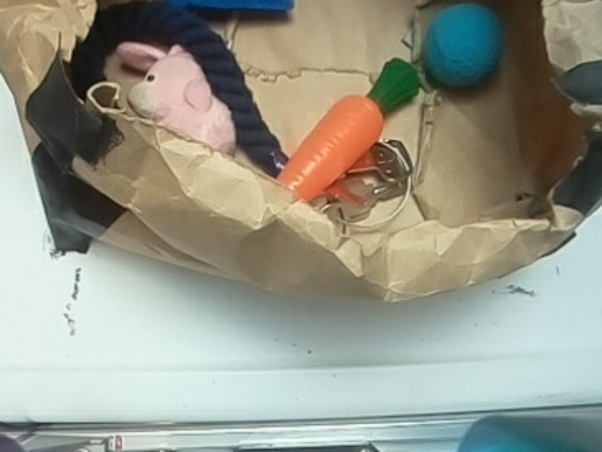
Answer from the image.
Could you estimate how far the spot at (312, 51) is from the camera? Reply in plain English.
The spot at (312, 51) sits about 317 mm away.
Distance of the spot at (259, 127) from camera < 200 mm?
no
Looking from the camera, how much further away is the spot at (444, 307) than the spot at (70, 117)? Reply in plain English.
Roughly 108 mm.
